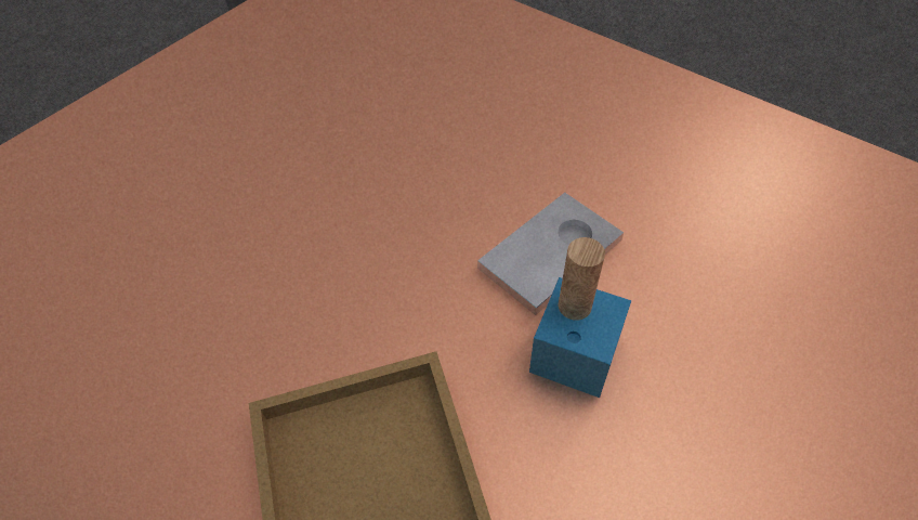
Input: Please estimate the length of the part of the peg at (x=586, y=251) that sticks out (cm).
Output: Around 6.9 centimeters
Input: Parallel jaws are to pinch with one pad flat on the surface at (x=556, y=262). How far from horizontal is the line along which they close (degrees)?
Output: Around 90°
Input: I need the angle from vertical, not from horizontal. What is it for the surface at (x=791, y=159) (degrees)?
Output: Around 90°
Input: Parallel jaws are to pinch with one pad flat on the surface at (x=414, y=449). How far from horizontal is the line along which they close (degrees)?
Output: Around 90°
